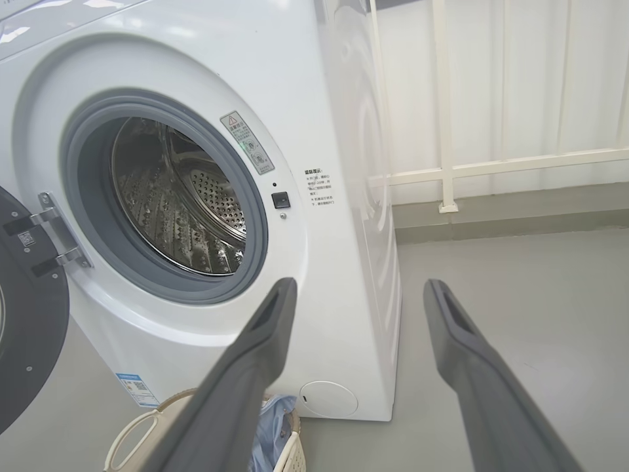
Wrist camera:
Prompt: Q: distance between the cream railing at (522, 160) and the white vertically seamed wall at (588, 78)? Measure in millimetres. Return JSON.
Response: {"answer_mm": 306}

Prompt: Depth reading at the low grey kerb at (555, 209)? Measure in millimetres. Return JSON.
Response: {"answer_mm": 1017}

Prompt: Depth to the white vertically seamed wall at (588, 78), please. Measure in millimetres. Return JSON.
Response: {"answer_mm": 886}

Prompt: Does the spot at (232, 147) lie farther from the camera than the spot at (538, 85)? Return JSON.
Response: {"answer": false}

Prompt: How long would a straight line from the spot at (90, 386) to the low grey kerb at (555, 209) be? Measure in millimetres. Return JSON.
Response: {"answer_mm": 1517}

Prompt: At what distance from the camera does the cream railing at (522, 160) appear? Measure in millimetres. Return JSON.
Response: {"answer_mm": 994}

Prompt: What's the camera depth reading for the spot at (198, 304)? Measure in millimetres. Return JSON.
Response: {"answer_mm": 565}

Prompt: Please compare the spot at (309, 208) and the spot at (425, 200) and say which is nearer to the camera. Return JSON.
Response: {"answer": "spot at (309, 208)"}

